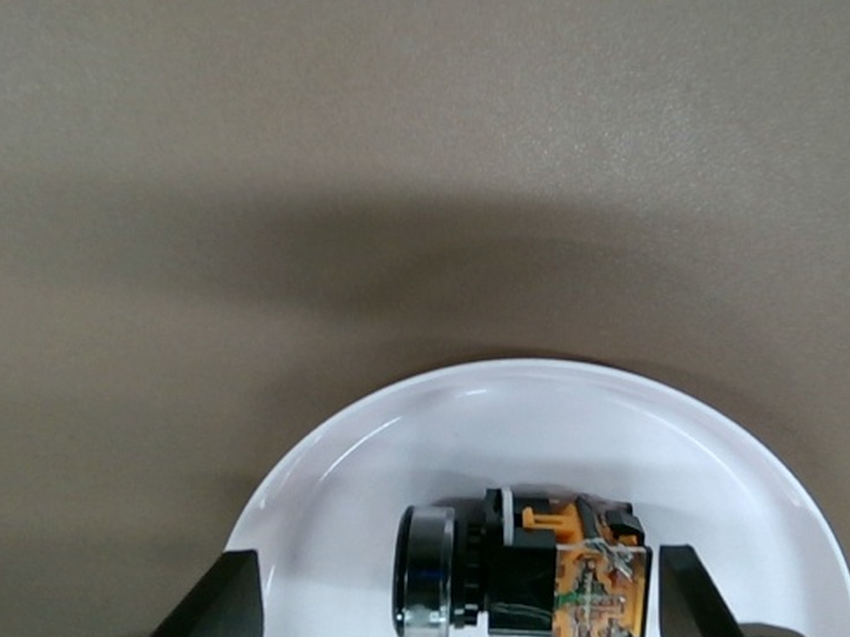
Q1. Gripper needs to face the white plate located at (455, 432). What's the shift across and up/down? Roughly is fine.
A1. Left by 0cm, up by 2cm

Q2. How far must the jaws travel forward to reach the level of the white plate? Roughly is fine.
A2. 3cm

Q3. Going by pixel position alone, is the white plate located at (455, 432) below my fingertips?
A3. No

